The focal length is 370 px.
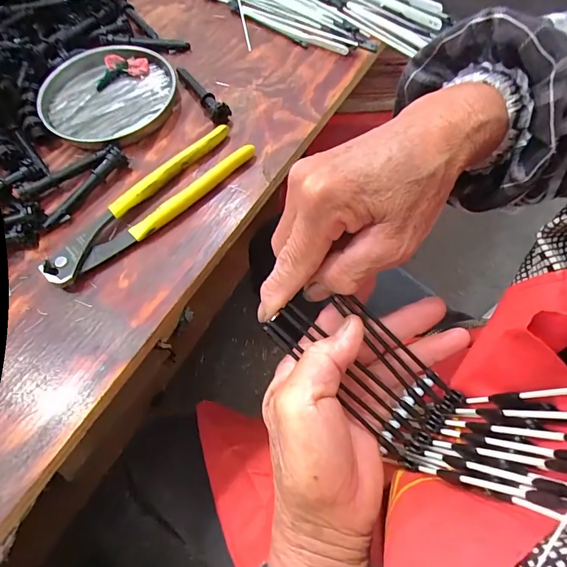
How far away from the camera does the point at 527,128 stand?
19.9 centimetres

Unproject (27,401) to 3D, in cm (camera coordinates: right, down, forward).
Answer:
(-18.4, 8.5, 26.9)

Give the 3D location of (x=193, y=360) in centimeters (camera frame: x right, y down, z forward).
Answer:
(-24.0, 20.7, 100.3)

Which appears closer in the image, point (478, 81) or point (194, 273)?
point (478, 81)

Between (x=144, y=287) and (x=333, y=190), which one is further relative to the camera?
(x=144, y=287)

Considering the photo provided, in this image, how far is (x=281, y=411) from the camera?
18.6 centimetres

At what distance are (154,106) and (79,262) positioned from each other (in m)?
0.18

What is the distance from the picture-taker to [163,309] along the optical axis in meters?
0.29

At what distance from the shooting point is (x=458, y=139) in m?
0.19

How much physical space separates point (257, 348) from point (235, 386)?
0.391ft

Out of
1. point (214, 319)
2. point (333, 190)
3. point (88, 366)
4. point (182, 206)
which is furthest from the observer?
point (214, 319)

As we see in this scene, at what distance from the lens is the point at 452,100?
20.0cm

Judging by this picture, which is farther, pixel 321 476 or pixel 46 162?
pixel 46 162

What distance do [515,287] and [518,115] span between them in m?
0.09

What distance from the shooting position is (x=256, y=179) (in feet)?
1.13

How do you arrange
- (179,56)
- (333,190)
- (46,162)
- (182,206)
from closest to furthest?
(333,190)
(182,206)
(46,162)
(179,56)

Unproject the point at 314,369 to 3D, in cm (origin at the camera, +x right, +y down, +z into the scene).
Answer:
(1.6, 4.5, 19.3)

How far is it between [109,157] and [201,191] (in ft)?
0.30

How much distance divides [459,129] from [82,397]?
0.30 metres

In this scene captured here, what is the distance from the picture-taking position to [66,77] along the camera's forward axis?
1.267 feet

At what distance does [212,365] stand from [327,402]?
0.87 meters

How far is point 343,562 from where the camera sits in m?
0.18

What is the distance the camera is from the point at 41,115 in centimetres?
35.9
